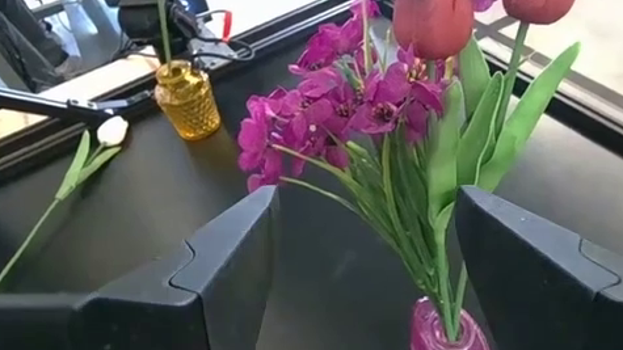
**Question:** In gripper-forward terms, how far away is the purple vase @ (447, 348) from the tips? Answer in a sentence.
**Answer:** Looking down the gripper's axis, the fingertips are behind the purple vase @ (447, 348) by 132 millimetres.

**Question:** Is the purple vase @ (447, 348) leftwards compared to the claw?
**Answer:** No

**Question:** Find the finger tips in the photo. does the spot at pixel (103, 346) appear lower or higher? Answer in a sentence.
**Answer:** The spot at pixel (103, 346) is lower in the photo.

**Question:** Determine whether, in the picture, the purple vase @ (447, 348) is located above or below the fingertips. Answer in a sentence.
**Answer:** In the picture, the purple vase @ (447, 348) is below the fingertips.

